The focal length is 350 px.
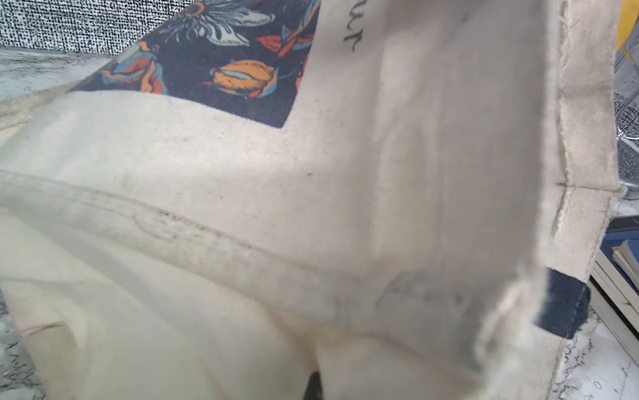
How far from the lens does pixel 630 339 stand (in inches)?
11.59

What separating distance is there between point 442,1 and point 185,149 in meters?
0.08

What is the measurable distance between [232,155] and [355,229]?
4.4 centimetres

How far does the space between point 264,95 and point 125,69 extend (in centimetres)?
5.6

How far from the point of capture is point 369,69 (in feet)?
0.32

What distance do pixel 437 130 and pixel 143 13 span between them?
480 millimetres

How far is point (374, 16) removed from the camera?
0.10 m

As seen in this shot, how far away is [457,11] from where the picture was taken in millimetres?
71

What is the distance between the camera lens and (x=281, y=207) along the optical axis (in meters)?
0.10

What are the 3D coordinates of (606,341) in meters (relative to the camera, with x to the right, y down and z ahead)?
(0.242, 0.111, 0.298)

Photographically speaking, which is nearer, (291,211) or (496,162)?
(496,162)

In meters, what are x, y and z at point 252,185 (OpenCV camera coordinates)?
(-0.019, -0.004, 0.101)

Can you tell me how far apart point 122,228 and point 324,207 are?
59mm

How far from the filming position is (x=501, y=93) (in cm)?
6.0

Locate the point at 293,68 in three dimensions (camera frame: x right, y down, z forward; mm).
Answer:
(-8, -41, 114)

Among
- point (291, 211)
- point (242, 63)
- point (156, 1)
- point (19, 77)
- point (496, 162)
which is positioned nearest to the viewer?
point (496, 162)

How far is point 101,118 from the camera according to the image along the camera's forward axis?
114 mm

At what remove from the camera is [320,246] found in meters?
0.09

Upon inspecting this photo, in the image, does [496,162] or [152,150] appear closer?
[496,162]

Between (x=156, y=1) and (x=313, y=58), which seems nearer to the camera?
(x=313, y=58)

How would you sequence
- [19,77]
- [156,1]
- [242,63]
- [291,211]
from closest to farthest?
[291,211]
[242,63]
[19,77]
[156,1]

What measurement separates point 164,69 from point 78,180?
4.5 cm

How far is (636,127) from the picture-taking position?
0.64m
